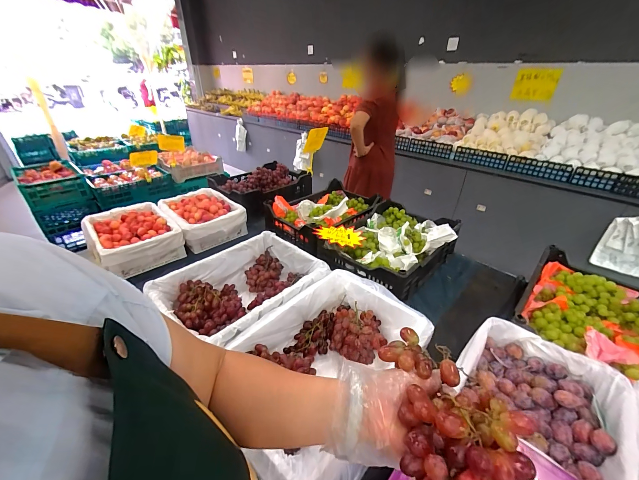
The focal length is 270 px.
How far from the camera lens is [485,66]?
5.930ft

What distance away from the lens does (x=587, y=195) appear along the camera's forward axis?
1434mm

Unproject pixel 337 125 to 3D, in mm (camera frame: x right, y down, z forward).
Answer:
(155, -997, 2373)

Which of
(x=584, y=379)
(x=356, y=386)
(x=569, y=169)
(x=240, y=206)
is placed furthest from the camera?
(x=569, y=169)

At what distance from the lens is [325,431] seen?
252 millimetres

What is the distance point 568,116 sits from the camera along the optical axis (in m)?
1.765

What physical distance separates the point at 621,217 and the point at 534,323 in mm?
1182

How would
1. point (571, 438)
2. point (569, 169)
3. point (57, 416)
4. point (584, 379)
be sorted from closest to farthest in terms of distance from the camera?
point (57, 416), point (571, 438), point (584, 379), point (569, 169)

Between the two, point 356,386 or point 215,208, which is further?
point 215,208

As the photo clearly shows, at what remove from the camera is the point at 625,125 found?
146.9cm

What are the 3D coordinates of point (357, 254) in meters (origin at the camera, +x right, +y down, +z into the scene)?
(0.136, 0.051, 0.972)

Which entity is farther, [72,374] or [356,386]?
[356,386]

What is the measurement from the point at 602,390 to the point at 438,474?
51.2 centimetres

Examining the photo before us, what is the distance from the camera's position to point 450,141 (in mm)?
1824

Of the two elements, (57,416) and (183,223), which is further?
(183,223)

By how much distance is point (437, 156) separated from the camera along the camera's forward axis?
6.197 feet

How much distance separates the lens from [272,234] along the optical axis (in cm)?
97.0

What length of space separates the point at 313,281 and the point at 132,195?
2.197 meters

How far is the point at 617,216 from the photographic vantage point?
135.8 cm

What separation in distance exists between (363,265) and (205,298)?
485 millimetres

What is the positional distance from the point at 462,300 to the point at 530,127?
1437 mm

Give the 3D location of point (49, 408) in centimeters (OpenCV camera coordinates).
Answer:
(-13.1, 8.2, 13.2)

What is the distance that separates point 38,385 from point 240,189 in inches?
55.50
